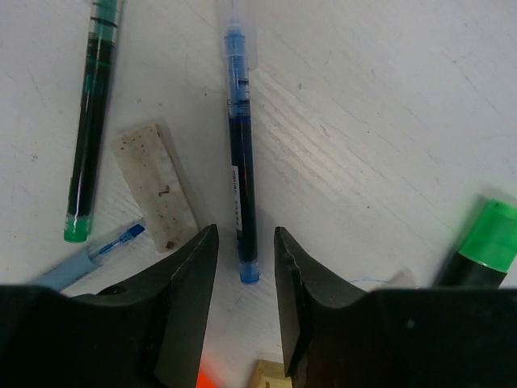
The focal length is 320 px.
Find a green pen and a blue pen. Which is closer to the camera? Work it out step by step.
Green pen: at (105, 18), depth: about 12.0 cm
Blue pen: at (89, 259), depth: about 14.2 cm
Depths: 12.0 < 14.2
Closer: green pen
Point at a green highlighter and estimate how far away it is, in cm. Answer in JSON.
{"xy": [481, 263], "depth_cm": 15.6}
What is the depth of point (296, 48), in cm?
13.6
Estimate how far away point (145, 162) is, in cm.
13.0
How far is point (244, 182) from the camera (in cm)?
14.0
